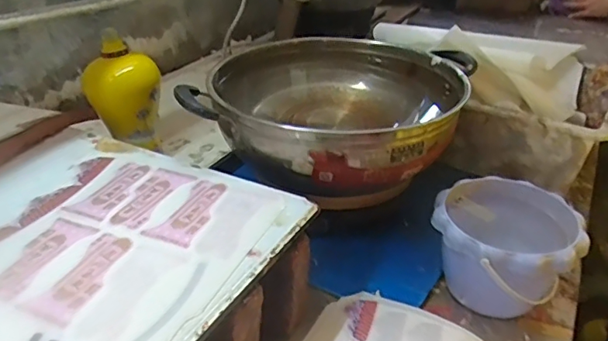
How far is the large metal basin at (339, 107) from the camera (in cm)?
74.0
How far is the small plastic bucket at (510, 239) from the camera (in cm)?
62.6
